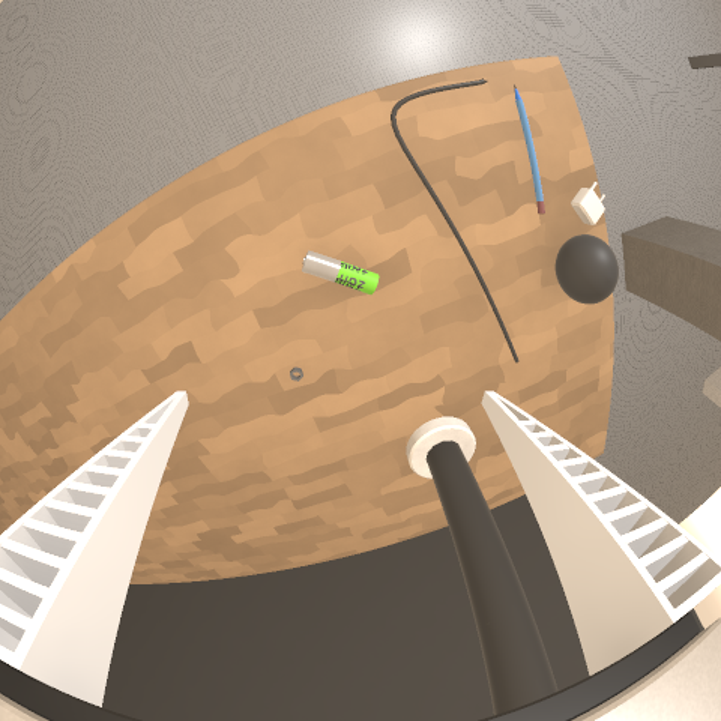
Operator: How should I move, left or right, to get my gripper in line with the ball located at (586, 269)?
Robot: Right
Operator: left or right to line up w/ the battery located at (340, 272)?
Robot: Right
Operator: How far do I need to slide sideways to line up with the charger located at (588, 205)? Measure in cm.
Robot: Right by 28.5 cm
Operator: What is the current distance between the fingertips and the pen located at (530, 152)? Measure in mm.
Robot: 338 mm
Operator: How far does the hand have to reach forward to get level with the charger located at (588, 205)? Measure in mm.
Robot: 217 mm
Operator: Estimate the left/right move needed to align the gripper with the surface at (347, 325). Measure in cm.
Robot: Right by 2.8 cm
